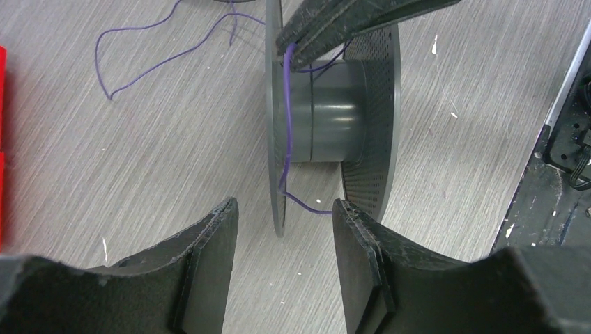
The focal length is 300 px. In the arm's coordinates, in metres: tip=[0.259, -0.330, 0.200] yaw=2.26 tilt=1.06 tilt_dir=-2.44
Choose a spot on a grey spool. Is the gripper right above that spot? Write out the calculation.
Grey spool: pixel (346, 97)
Spot straight below the gripper: (296, 216)
Error right in the picture ≈ 0.038 m
Error up in the picture ≈ 0.078 m
Picture right, in the arm's axes = (cos(yaw), sin(yaw)) = (cos(2.26), sin(2.26)) = (-0.636, 0.772)
Picture up, in the arm's axes = (-sin(yaw), cos(yaw)) = (-0.772, -0.636)
Move = error right * picture right + error up * picture up = 0.038 * (-0.636, 0.772) + 0.078 * (-0.772, -0.636) = (-0.084, -0.020) m
New position = tip + move = (0.259, -0.330) + (-0.084, -0.020) = (0.175, -0.350) m
Length of the move = sqrt((-0.084)^2 + (-0.020)^2) = 0.086 m
Lined up (within 0.02 m)? 0.086 >= 0.02, so no
